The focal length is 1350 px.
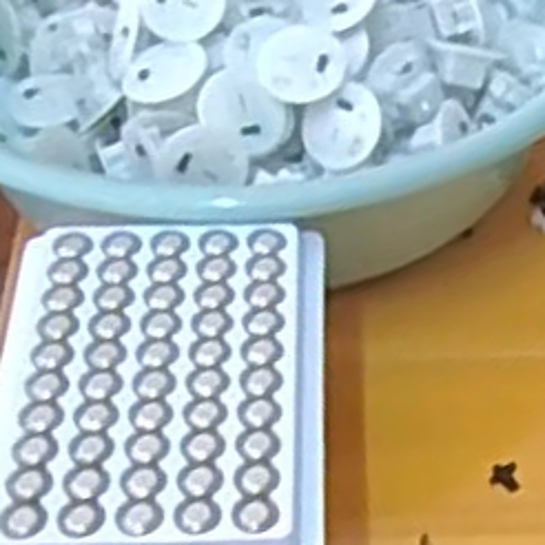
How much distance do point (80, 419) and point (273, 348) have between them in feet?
0.194

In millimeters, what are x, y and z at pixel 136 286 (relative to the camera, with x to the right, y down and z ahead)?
(-42, 4, 419)

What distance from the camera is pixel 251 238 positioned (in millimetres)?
429

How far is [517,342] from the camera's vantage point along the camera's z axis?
1.671 ft

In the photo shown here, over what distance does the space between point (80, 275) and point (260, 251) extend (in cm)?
5.6

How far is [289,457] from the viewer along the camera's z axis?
0.374m

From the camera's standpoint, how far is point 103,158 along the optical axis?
506 mm

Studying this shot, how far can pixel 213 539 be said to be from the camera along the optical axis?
35.8 centimetres

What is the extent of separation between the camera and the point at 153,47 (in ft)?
1.641

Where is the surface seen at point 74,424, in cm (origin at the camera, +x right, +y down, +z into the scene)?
(-5.5, 4.3, 38.4)

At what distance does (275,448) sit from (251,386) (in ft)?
0.075

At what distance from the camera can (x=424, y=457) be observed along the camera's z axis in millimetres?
472

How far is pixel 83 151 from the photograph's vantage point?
0.510m

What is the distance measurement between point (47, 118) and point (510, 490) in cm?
22.2

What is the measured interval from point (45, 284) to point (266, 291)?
0.222ft

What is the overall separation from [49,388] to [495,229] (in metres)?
0.225

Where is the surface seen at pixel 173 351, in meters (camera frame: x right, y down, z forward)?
(-0.029, 0.023, 0.401)

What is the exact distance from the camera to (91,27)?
20.68 inches
